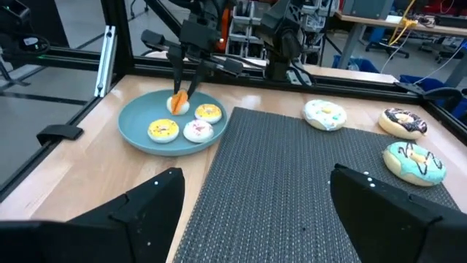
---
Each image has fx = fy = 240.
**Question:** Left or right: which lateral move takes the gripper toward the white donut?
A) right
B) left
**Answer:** A)

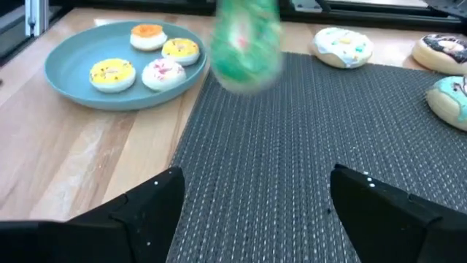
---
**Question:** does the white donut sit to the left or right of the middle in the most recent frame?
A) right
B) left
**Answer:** A)

